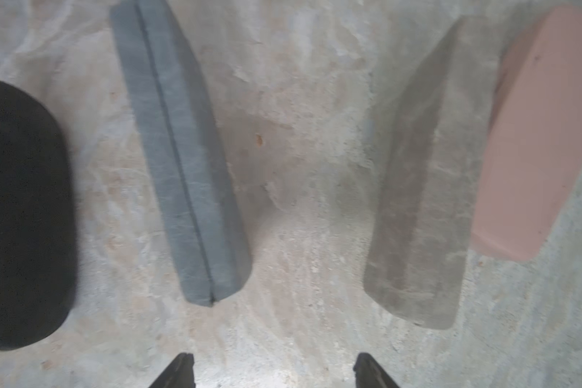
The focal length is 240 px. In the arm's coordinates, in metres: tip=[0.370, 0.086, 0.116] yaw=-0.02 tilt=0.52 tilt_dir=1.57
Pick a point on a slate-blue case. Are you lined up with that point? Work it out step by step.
Slate-blue case: pixel (180, 164)
Going straight down, the gripper lands at: (275, 296)
Offset right in the image ≈ -0.053 m
Offset up in the image ≈ 0.081 m
Image right, in the arm's axes = (cos(yaw), sin(yaw)) = (cos(-0.02), sin(-0.02)) = (1.000, -0.020)
Image up, in the arm's axes = (-sin(yaw), cos(yaw)) = (0.020, 1.000)
Move = offset right × image right + offset up × image up = -0.053 × (1.000, -0.020) + 0.081 × (0.020, 1.000) = (-0.051, 0.082) m
Target = tip + move = (0.370, 0.086) + (-0.051, 0.082) = (0.319, 0.168) m
Distance to move = √((-0.051)² + 0.082²) = 0.097 m
Lined up (within 0.02 m)? 0.097 ≥ 0.02, so no
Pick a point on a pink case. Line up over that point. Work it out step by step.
Pink case: pixel (552, 138)
Going straight down, the gripper lands at: (275, 296)
Offset right in the image ≈ 0.192 m
Offset up in the image ≈ 0.111 m
Image right, in the arm's axes = (cos(yaw), sin(yaw)) = (cos(-0.02), sin(-0.02)) = (1.000, -0.020)
Image up, in the arm's axes = (-sin(yaw), cos(yaw)) = (0.020, 1.000)
Move = offset right × image right + offset up × image up = 0.192 × (1.000, -0.020) + 0.111 × (0.020, 1.000) = (0.194, 0.107) m
Target = tip + move = (0.370, 0.086) + (0.194, 0.107) = (0.564, 0.193) m
Distance to move = √(0.194² + 0.107²) = 0.222 m
Lined up already (within 0.02 m)? 0.222 ≥ 0.02, so no
